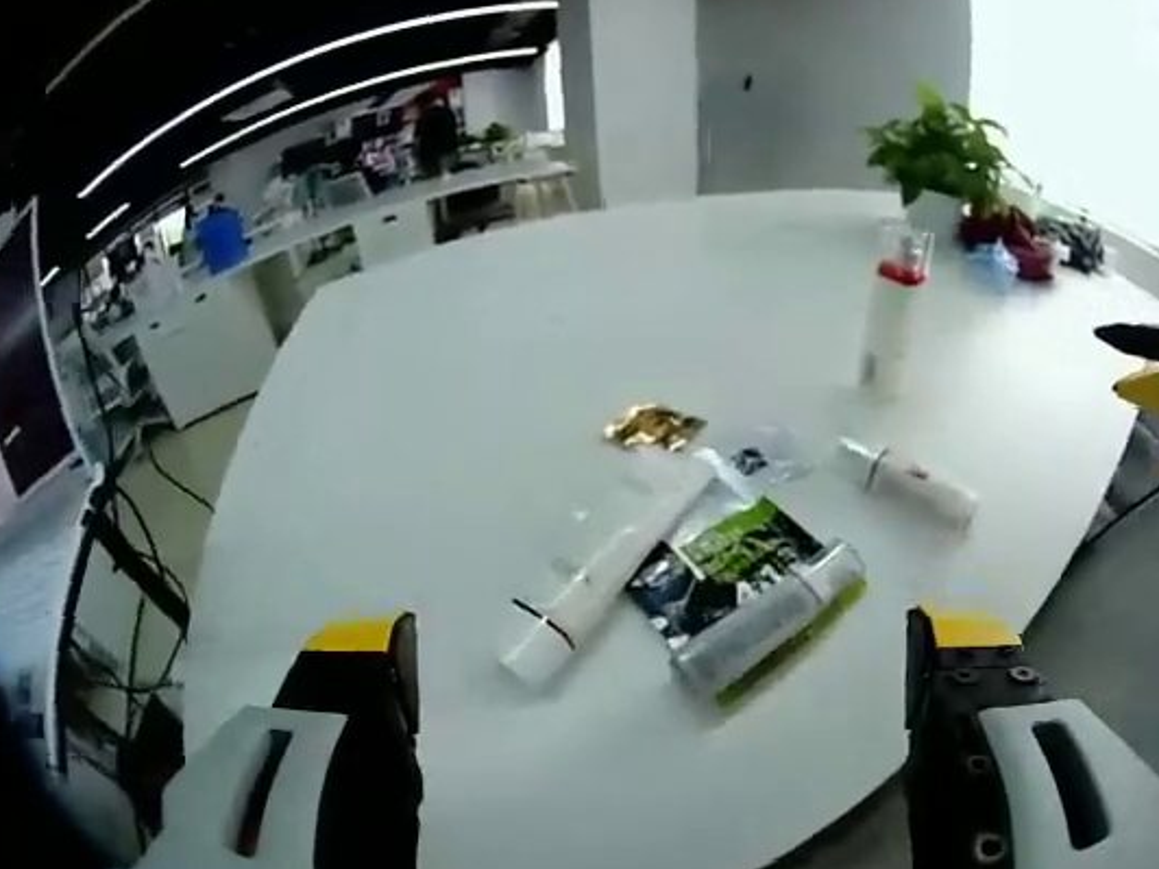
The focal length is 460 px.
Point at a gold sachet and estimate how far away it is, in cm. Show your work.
Pixel: (656, 423)
Endpoints: (611, 423), (700, 431)
Span in pixels = sqrt((700 - 611)^2 + (431 - 423)^2) = 89 px
True span ≈ 7.5 cm
Depth = focal length * true span / span in pixels = 460 * 7.5 / 89 = 38.8 cm
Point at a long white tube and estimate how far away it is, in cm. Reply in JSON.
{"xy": [602, 582], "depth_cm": 24.6}
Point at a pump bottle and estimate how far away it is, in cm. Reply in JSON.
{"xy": [892, 327], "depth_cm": 35.5}
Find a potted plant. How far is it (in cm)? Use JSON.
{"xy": [950, 157], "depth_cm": 68.1}
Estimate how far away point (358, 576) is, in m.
0.268
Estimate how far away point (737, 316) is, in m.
0.551
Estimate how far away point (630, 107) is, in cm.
232.0
